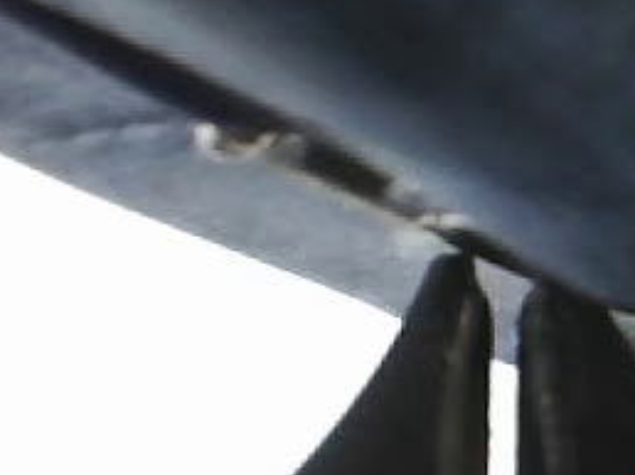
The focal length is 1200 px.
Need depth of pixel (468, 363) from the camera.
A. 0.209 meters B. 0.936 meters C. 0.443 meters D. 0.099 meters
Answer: D.
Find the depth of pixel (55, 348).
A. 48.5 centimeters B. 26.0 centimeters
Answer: B.
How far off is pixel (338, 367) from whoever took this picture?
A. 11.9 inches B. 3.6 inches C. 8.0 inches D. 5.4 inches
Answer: C.
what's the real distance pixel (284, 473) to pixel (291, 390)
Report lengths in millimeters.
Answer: 13 millimeters
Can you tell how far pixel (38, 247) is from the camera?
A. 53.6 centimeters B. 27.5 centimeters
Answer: B.
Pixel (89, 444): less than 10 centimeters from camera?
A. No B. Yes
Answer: A.
